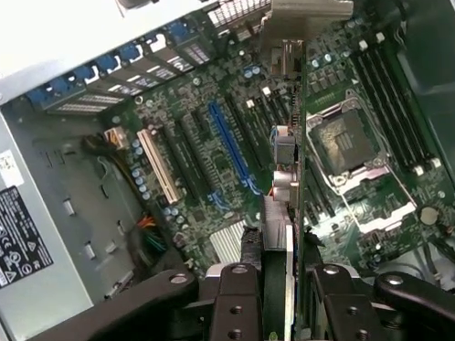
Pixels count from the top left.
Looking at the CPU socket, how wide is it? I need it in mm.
76 millimeters.

